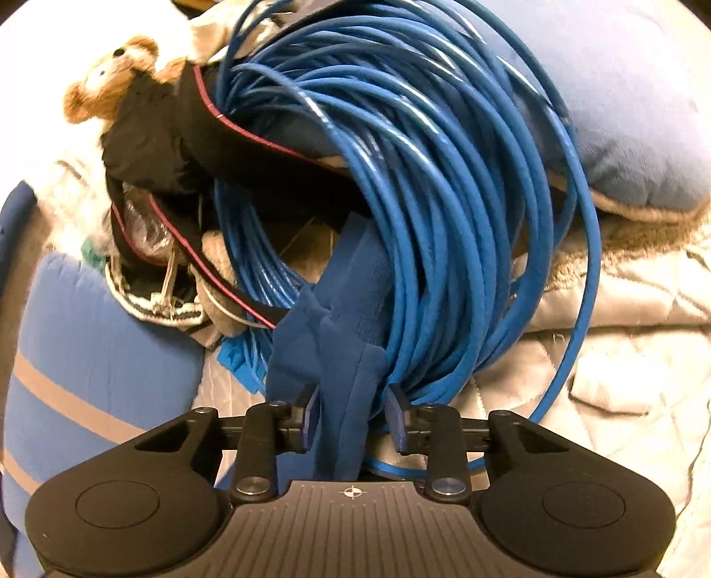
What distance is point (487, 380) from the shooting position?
0.583 ft

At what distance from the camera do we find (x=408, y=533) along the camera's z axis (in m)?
0.046

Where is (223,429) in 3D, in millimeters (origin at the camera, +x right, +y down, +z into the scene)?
(-38, 34, 91)

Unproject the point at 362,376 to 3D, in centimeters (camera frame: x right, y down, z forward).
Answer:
(0.5, 2.9, 15.8)

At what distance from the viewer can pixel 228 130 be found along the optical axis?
0.621 ft

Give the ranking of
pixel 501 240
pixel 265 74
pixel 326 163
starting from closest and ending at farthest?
pixel 501 240 < pixel 265 74 < pixel 326 163

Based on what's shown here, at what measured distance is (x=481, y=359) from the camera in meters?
0.152

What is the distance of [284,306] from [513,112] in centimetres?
22.2

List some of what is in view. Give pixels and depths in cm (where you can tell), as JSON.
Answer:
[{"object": "dark bag", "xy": [177, 147]}, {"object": "teddy bear", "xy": [112, 79], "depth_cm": 43.2}, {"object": "pale blue cushion", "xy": [623, 111]}]

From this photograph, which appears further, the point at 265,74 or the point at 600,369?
the point at 265,74

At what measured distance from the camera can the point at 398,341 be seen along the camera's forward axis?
0.163 metres

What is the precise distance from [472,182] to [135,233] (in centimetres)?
37.8

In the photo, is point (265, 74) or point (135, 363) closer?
point (265, 74)

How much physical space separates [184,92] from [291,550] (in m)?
0.330

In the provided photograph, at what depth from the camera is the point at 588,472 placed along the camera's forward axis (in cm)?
5.3

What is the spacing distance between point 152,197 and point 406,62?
0.958 ft

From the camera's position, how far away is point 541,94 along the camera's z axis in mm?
96

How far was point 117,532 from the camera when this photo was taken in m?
0.036
